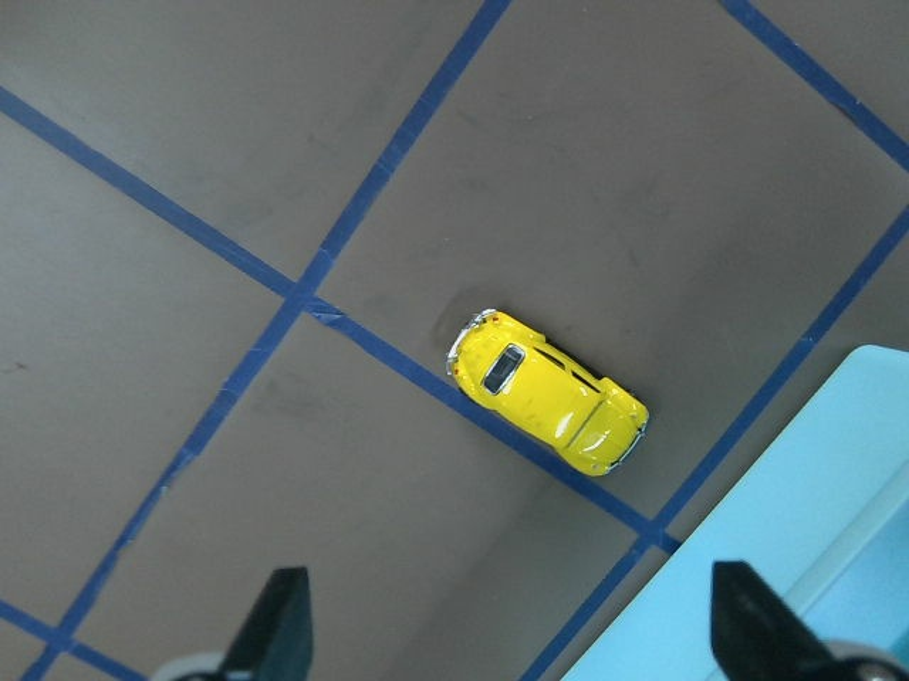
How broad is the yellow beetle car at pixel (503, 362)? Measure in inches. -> That'd be about 1.7 inches.
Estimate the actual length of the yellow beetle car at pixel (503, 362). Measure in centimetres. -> 10.9 centimetres.
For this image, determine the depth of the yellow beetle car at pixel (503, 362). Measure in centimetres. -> I'd estimate 31.7 centimetres.
